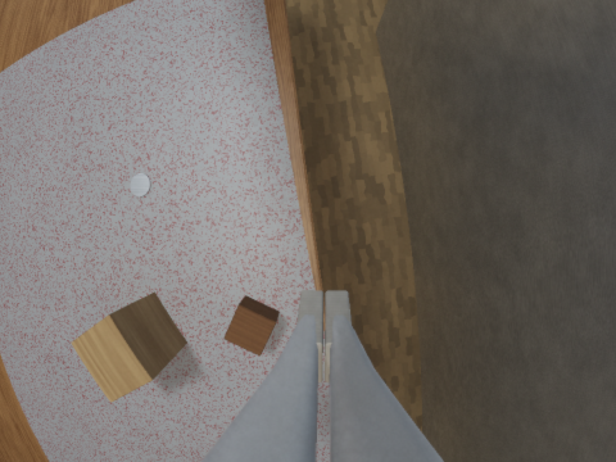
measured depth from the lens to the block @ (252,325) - 23 centimeters
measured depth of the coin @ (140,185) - 26 centimeters
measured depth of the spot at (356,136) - 112 centimeters
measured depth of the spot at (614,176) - 26 centimeters
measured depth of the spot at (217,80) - 25 centimeters
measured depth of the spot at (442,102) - 70 centimeters
